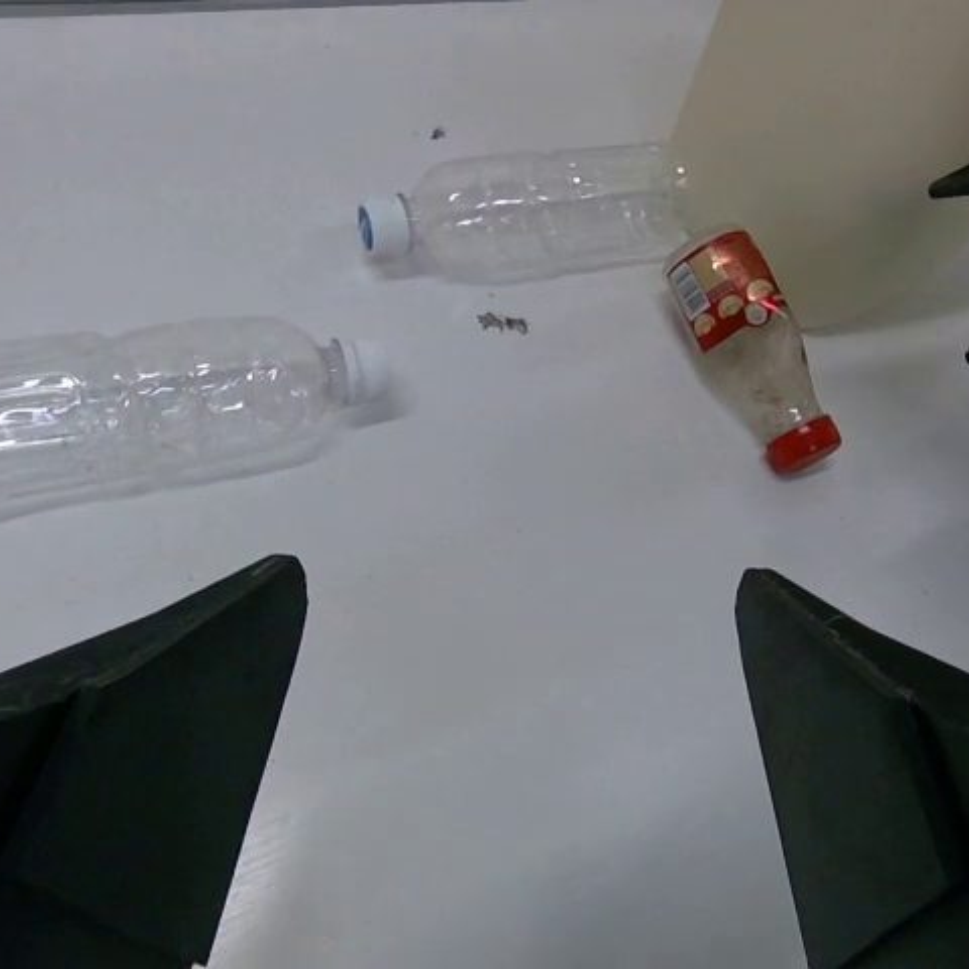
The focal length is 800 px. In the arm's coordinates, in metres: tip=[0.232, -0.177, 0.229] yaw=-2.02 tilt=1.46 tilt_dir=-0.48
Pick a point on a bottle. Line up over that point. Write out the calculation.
Bottle: at (17, 424)
Going straight down, the gripper lands at: (392, 806)
Gap right in the picture ~ -0.174 m
Gap up in the picture ~ 0.130 m
Picture right, in the arm's axes = (cos(yaw), sin(yaw)) = (cos(-2.02), sin(-2.02)) = (-0.434, -0.901)
Picture up, in the arm's axes = (-sin(yaw), cos(yaw)) = (0.901, -0.434)
Move = gap right * picture right + gap up * picture up = -0.174 * (-0.434, -0.901) + 0.130 * (0.901, -0.434) = (0.193, 0.100) m
New position = tip + move = (0.232, -0.177) + (0.193, 0.100) = (0.425, -0.077) m
Distance to move = sqrt(0.193**2 + 0.100**2) = 0.217 m
Lined up already (within 0.02 m)? 0.217 >= 0.02, so no
